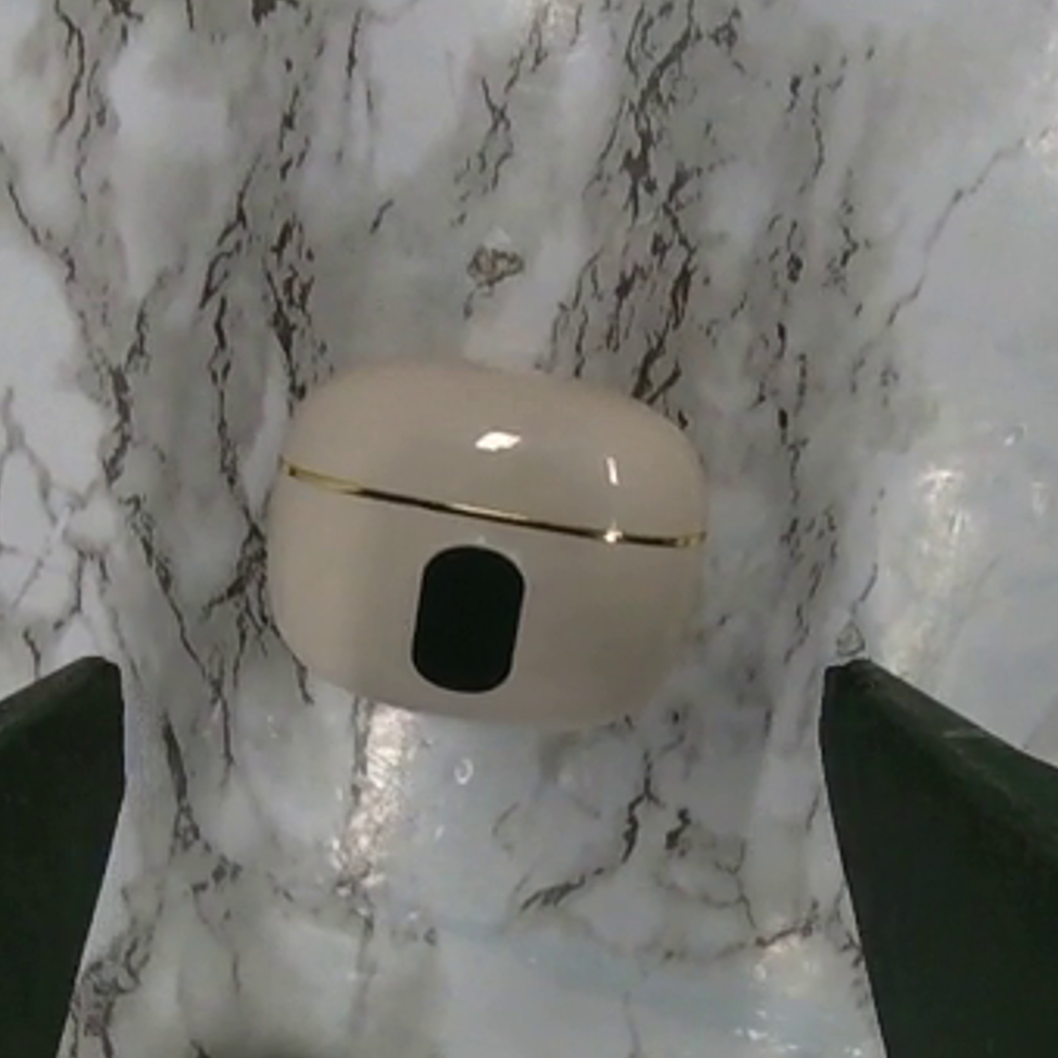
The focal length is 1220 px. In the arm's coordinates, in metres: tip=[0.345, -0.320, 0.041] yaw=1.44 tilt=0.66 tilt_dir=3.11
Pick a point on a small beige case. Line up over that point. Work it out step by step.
Small beige case: at (486, 533)
Where the gripper would land: (472, 694)
Gap right in the image ≈ 0.002 m
Gap up in the image ≈ 0.020 m
Image right, in the arm's axes = (cos(yaw), sin(yaw)) = (cos(1.44), sin(1.44)) = (0.130, 0.991)
Image up, in the arm's axes = (-sin(yaw), cos(yaw)) = (-0.991, 0.130)
Move = gap right · image right + gap up · image up = 0.002 · (0.130, 0.991) + 0.020 · (-0.991, 0.130) = (-0.020, 0.005) m
Goal = tip + move = (0.345, -0.320) + (-0.020, 0.005) = (0.325, -0.315) m
Length of the move = √((-0.020)² + 0.005²) = 0.021 m
Lined up already (within 0.02 m)? 0.021 ≥ 0.02, so no
